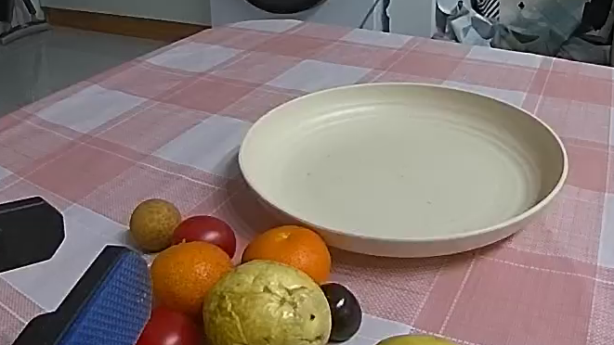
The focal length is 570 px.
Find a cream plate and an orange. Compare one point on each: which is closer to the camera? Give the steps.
Cream plate: pixel (393, 171), depth: about 36.1 cm
Orange: pixel (294, 246), depth: about 24.7 cm
Depths: 24.7 < 36.1
Closer: orange
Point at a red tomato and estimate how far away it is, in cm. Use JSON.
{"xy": [171, 338], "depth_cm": 19.7}
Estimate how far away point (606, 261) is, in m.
0.28
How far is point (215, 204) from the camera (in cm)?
32.6
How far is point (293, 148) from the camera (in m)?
0.38
